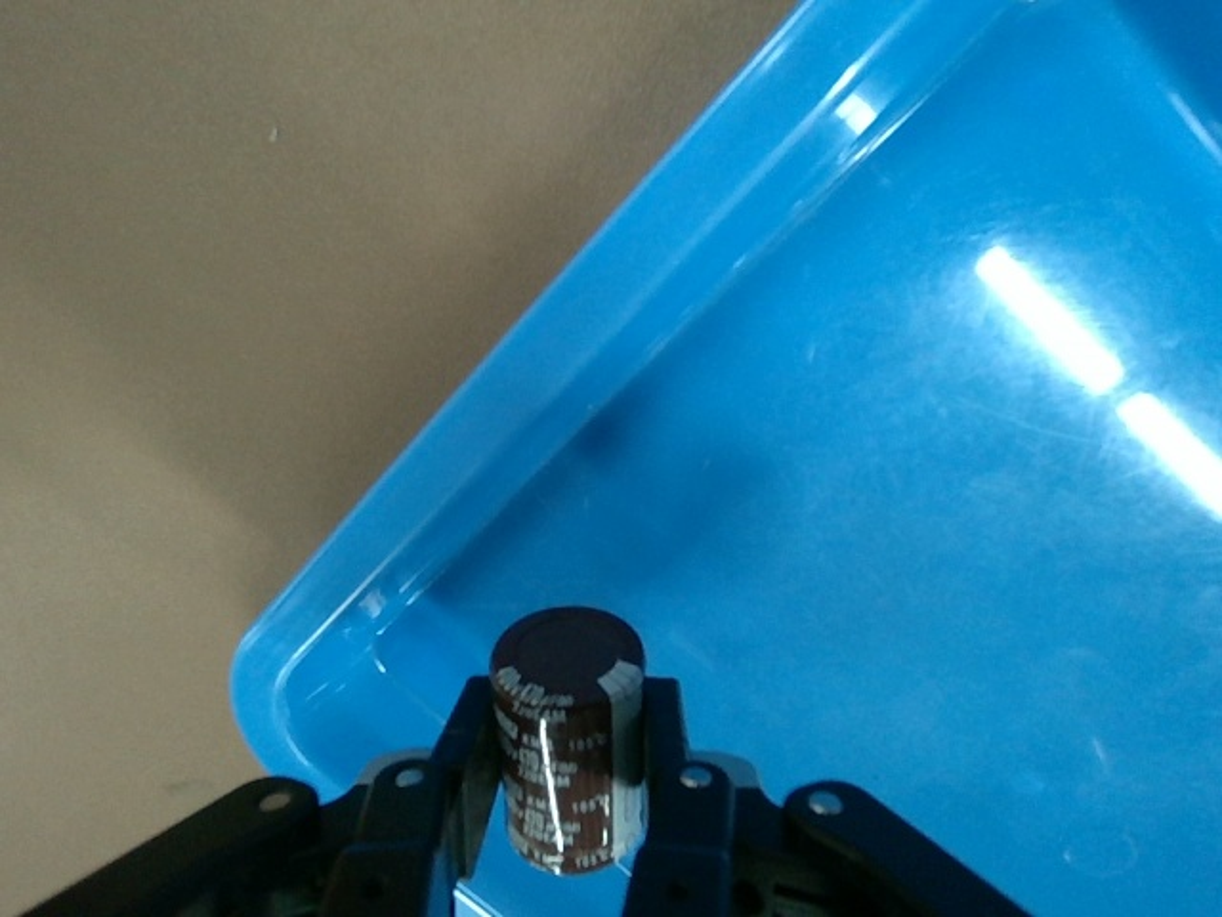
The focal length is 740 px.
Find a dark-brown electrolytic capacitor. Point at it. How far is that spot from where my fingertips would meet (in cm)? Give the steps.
Where the fingertips would meet: at (570, 746), depth ≈ 16.4 cm
Dark-brown electrolytic capacitor: at (564, 734), depth ≈ 13.2 cm
Ahead = object depth - fingertip depth = 13.2 - 16.4 = -3.2 cm
Right of the fingertips ≈ 0.1 cm
Down from the fingertips ≈ -1.4 cm
Straight-line distance = sqrt(ahead^2 + right^2 + down^2) = sqrt((-3.2)^2 + 0.1^2 + (-1.4)^2) = 3.5 cm
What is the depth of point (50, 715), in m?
0.240
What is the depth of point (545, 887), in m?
0.202
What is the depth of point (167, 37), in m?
0.150
